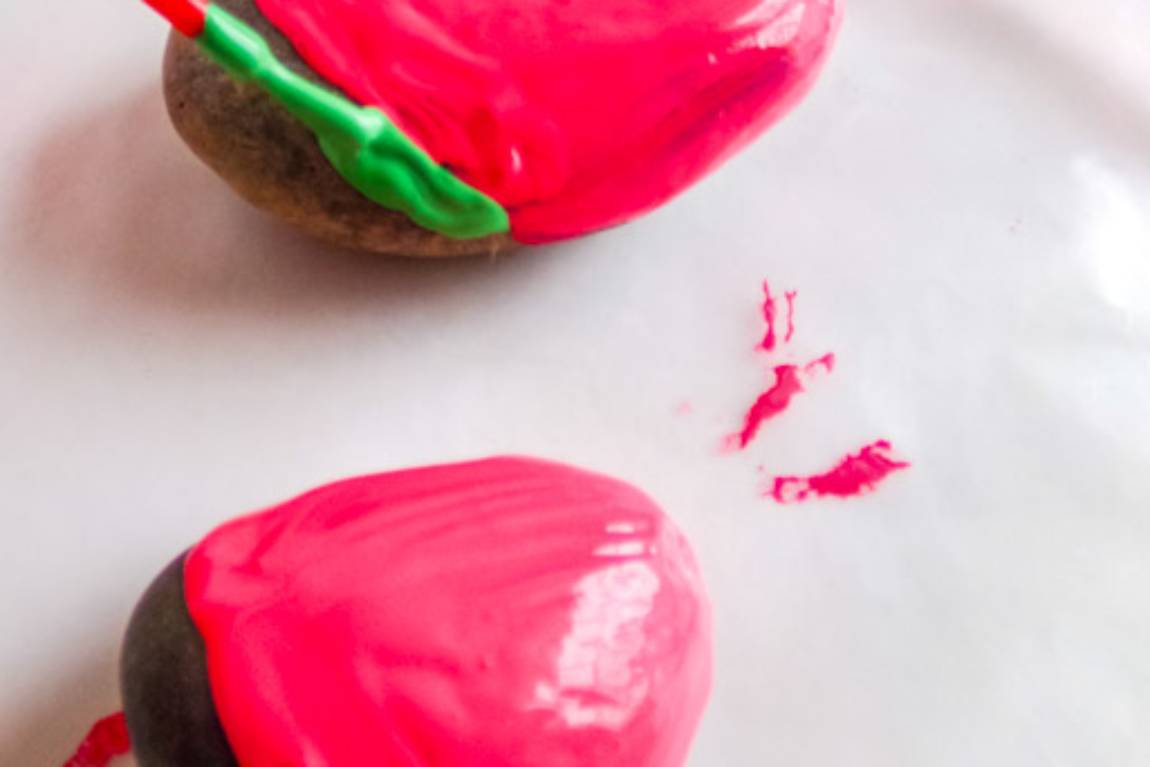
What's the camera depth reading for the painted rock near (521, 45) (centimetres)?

22.4 centimeters.

